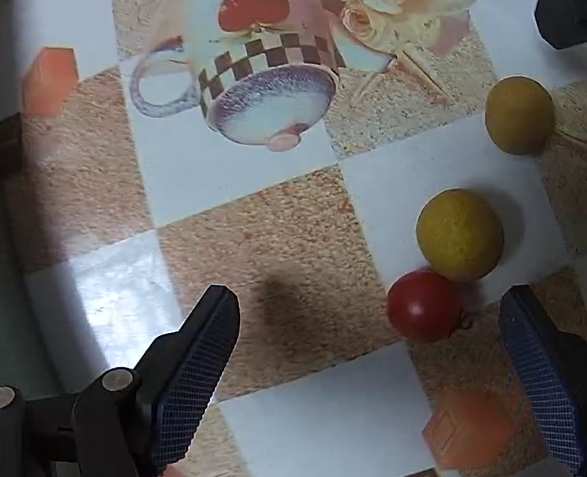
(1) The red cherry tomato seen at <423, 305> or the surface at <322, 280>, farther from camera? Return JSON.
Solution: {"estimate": "surface at <322, 280>"}
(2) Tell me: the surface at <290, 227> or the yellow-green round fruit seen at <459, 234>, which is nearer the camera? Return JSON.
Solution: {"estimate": "yellow-green round fruit seen at <459, 234>"}
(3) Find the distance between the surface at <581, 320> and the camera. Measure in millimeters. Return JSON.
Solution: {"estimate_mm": 131}
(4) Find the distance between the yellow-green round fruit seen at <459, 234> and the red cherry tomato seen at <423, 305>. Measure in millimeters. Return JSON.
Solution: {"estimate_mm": 23}
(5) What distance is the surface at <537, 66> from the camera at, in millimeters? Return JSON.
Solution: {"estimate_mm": 136}
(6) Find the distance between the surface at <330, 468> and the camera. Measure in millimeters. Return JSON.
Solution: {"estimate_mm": 137}
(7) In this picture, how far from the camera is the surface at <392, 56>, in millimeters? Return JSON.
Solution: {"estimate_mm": 140}
